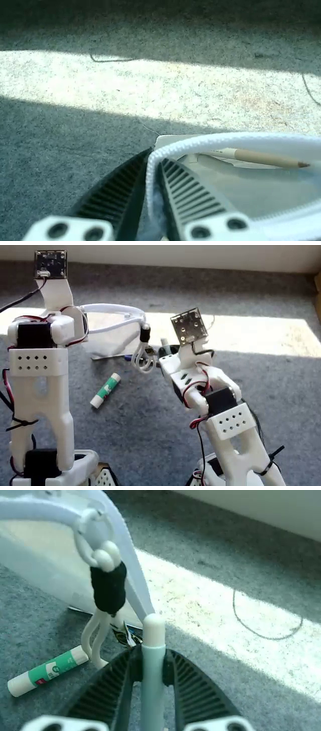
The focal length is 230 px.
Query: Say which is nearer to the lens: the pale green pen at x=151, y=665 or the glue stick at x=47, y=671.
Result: the pale green pen
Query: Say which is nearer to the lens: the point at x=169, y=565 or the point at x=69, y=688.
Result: the point at x=69, y=688
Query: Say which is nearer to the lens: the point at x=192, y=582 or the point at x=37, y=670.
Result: the point at x=37, y=670
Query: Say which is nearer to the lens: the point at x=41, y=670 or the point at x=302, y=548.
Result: the point at x=41, y=670
